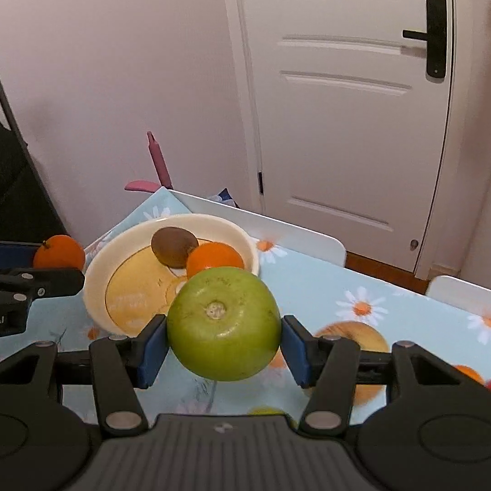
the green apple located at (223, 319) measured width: 4 centimeters
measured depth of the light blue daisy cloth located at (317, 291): 36 centimeters
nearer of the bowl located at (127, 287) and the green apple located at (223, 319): The green apple
